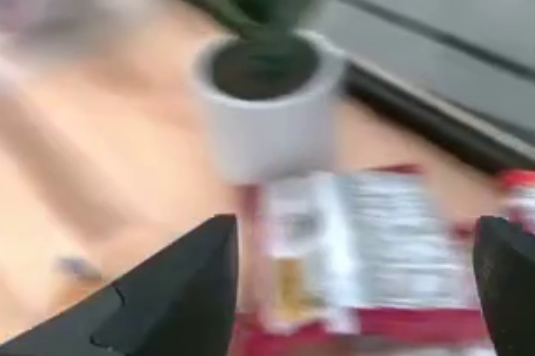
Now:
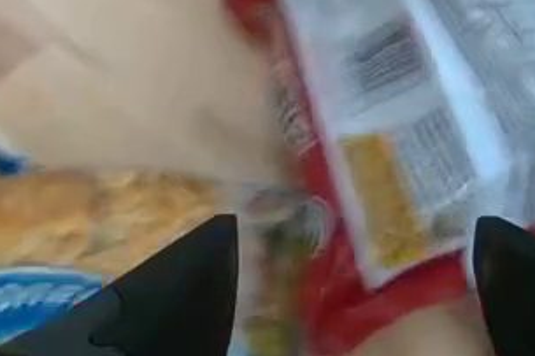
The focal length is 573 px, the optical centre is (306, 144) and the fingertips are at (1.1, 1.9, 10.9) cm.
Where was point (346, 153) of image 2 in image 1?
[276, 268]
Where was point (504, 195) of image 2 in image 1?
[354, 287]
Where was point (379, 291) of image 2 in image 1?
[280, 336]
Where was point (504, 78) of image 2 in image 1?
[369, 230]
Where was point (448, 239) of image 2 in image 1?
[319, 310]
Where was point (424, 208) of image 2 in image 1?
[310, 294]
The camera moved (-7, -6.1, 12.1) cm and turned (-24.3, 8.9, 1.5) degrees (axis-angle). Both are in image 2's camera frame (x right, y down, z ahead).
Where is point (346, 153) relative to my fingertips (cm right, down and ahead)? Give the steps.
Same point in image 1: (276, 268)
Lens distortion: small
Without the rotation = (276, 268) rotated by (24.3, -8.9, -1.5) degrees = (184, 23)
Disparity in x = 184 − 346 = -162 px
Pixels from centre = 184 − 306 = -122 px
Depth = (focal length × move right − pixels from centre × move ahead) / disparity = (573 × (-7) − (-122) × 12.1) / (-162) = (-4011 − (-1476.2)) / (-162) = -2534.8 / (-162) = 15.6 cm
Right of the camera = (x − centre x) × depth / focal length = (346 − 306) × 15.6 / 573 = 1.1 cm
Down from the camera = (y − centre y) × depth / focal length = (153 − 144) × 15.6 / 573 = 0.2 cm
Offset = (right, down, depth) − fingertips = (1.1, 0.2, 15.6) − (1.1, 1.9, 10.9) = (0.0, -1.7, 4.7) cm
Between the fingers? no
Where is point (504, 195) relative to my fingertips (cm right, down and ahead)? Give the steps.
Same point in image 1: (354, 287)
Lens distortion: small
Without the rotation = (354, 287) rotated by (24.3, -8.9, -1.5) degrees = (264, 39)
Disparity in x = 264 − 504 = -240 px
Pixels from centre = 264 − 306 = -42 px
Depth = (focal length × move right − pixels from centre × move ahead) / disparity = (573 × (-7) − (-42) × 12.1) / (-240) = (-4011 − (-508.2)) / (-240) = -3502.8 / (-240) = 14.6 cm
Right of the camera = (x − centre x) × depth / focal length = (504 − 306) × 14.6 / 573 = 5.0 cm
Down from the camera = (y − centre y) × depth / focal length = (195 − 144) × 14.6 / 573 = 1.3 cm
Offset = (right, down, depth) − fingertips = (5.0, 1.3, 14.6) − (1.1, 1.9, 10.9) = (3.9, -0.6, 3.7) cm
Between the fingers? no
